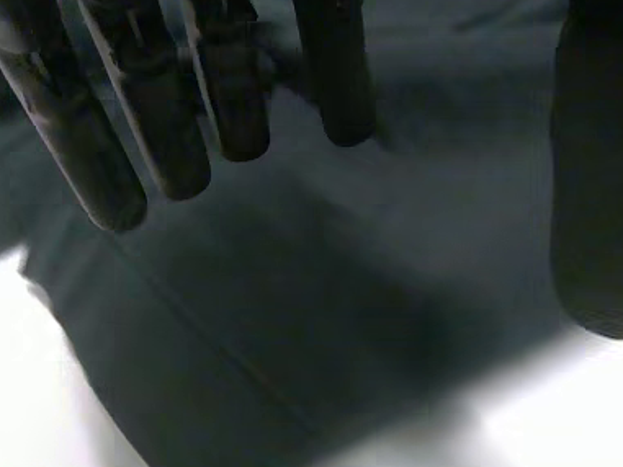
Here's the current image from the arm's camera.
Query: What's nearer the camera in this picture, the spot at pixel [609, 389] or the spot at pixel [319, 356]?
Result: the spot at pixel [609, 389]
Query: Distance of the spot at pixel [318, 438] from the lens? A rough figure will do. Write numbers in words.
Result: one hundred ninety-two millimetres
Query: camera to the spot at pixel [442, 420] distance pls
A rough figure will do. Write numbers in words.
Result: one hundred eighty-nine millimetres
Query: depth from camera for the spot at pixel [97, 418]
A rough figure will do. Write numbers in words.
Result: two hundred fourteen millimetres
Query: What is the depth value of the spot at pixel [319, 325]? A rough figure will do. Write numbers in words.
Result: two hundred twenty-six millimetres
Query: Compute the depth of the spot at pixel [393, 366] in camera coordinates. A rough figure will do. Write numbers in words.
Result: two hundred seven millimetres
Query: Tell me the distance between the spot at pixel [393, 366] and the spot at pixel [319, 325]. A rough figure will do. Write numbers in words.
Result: thirty-three millimetres
